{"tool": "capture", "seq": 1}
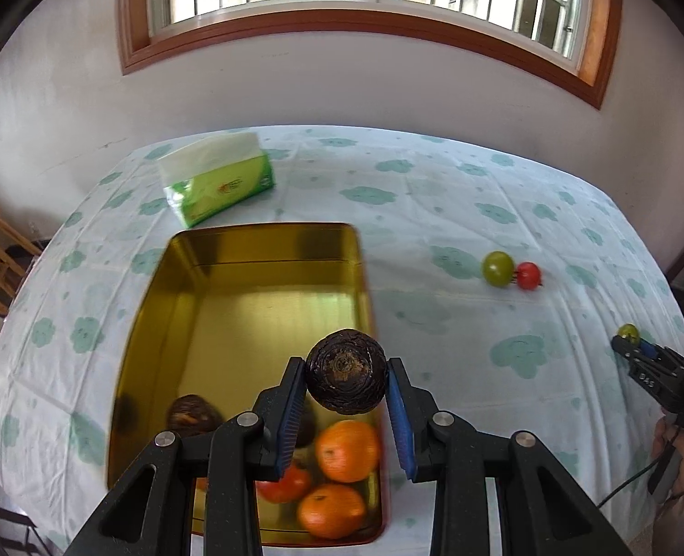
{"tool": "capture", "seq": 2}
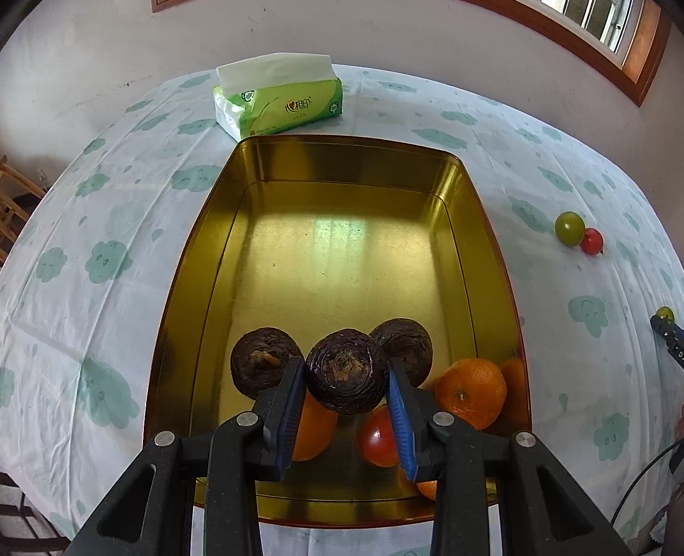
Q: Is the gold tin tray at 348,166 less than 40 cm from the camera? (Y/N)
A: Y
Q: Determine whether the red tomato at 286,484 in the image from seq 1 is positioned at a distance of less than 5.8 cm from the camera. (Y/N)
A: N
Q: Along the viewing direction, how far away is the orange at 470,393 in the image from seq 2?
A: 11.9 cm
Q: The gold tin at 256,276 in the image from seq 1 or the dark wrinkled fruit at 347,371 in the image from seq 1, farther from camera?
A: the gold tin
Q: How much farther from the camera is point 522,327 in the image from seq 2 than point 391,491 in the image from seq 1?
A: 3.1 cm
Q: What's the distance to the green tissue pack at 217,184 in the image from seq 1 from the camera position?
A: 30.1 cm
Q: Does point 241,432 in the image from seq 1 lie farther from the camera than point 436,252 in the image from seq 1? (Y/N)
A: N
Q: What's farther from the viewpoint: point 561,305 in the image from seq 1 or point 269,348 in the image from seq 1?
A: point 561,305 in the image from seq 1
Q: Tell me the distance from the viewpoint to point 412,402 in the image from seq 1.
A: 8.2 cm
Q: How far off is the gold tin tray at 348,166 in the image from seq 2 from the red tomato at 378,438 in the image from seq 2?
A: 19.8 cm
